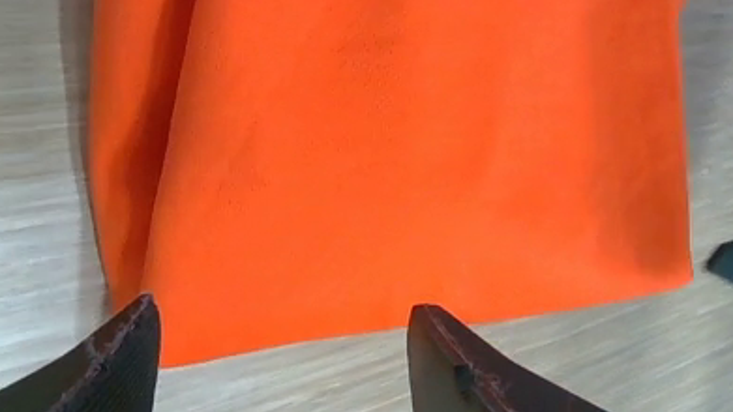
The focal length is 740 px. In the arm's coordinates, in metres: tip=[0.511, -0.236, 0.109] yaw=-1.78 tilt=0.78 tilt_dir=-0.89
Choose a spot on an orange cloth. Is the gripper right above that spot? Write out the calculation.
Orange cloth: at (388, 88)
Spot straight below the gripper: (174, 238)
Offset right in the image ≈ 0.063 m
Offset up in the image ≈ 0.037 m
Image right, in the arm's axes = (cos(yaw), sin(yaw)) = (cos(-1.78), sin(-1.78)) = (-0.208, -0.978)
Image up, in the arm's axes = (-sin(yaw), cos(yaw)) = (0.978, -0.208)
Move = offset right × image right + offset up × image up = 0.063 × (-0.208, -0.978) + 0.037 × (0.978, -0.208) = (0.023, -0.069) m
New position = tip + move = (0.511, -0.236) + (0.023, -0.069) = (0.534, -0.305) m
Length of the move = √(0.023² + (-0.069)²) = 0.073 m
Lined up (within 0.02 m)? 0.073 ≥ 0.02, so no
